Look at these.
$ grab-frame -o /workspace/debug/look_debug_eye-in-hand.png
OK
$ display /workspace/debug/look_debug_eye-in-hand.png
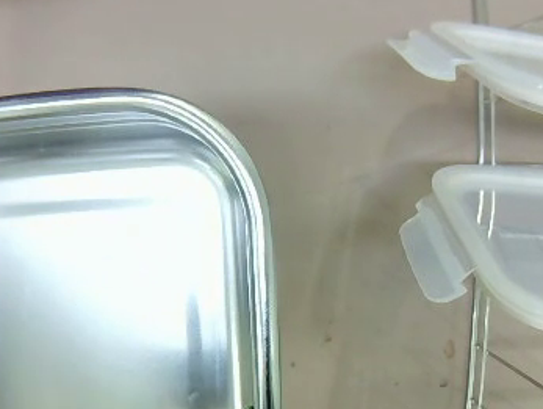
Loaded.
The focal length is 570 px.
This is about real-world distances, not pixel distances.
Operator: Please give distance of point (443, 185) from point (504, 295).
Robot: around 10.3 cm
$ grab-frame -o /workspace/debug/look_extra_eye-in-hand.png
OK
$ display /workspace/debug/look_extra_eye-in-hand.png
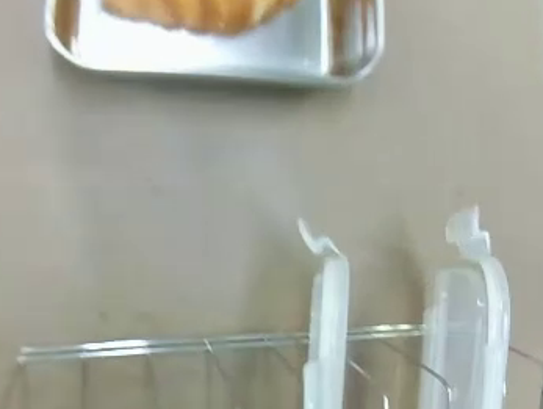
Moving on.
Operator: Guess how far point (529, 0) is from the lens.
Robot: around 41.8 cm
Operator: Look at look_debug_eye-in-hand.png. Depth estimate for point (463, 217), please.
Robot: around 23.8 cm
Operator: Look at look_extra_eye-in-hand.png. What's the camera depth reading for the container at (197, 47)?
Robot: around 34.2 cm
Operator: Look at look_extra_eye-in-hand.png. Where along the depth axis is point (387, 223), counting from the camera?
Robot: around 37.0 cm
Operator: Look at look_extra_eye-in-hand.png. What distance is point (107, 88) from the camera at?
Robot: around 32.5 cm
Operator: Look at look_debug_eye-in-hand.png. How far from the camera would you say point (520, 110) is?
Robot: around 32.4 cm
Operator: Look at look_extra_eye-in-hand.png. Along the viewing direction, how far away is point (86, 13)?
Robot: around 32.4 cm
